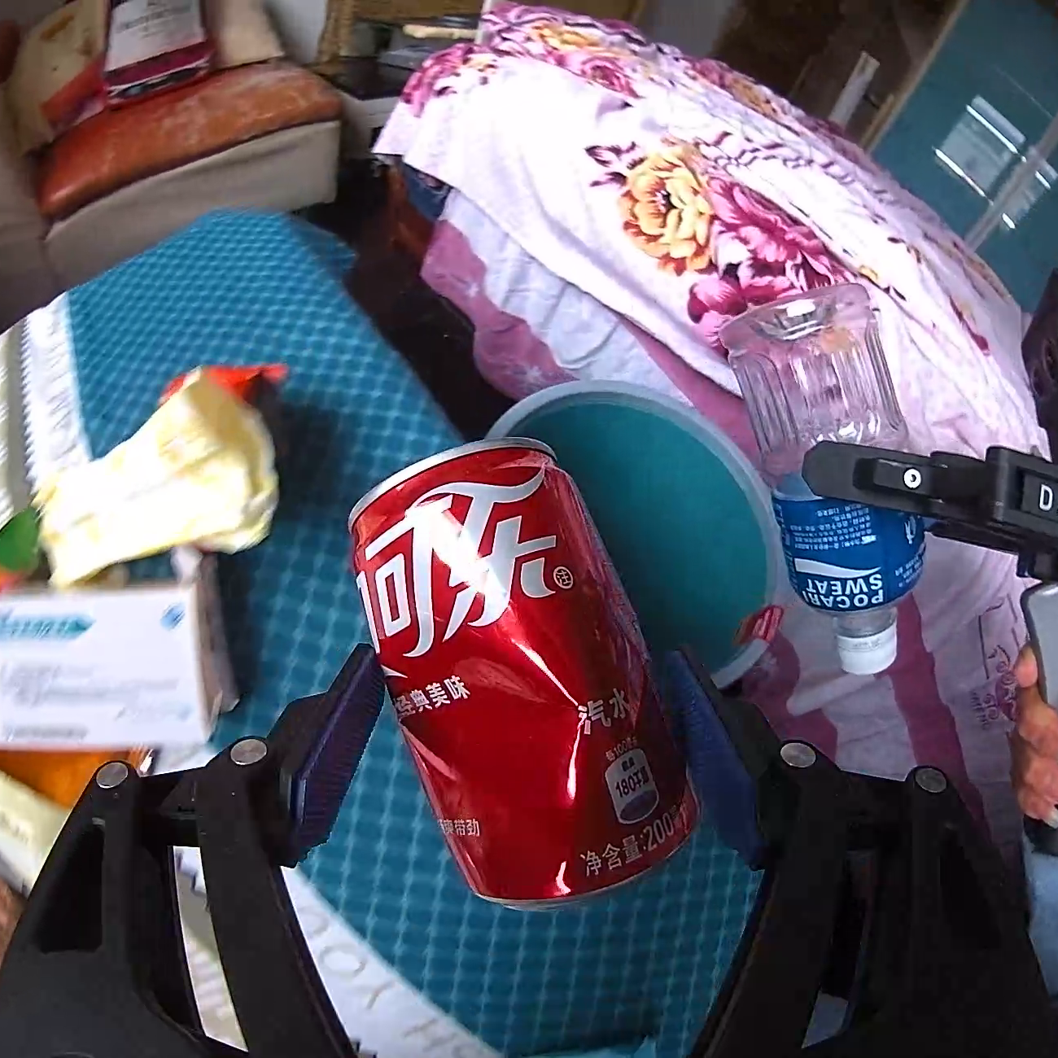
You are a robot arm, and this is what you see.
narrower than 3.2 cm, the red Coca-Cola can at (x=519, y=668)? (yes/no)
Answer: No
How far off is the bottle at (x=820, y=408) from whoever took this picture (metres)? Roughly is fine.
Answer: Approximately 0.15 m
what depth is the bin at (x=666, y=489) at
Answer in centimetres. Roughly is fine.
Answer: Approximately 43 cm
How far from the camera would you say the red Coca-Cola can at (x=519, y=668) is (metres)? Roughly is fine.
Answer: Approximately 0.09 m
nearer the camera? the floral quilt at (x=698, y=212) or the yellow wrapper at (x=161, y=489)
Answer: The yellow wrapper
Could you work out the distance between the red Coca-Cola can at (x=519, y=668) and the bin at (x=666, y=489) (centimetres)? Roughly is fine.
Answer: Approximately 38 cm
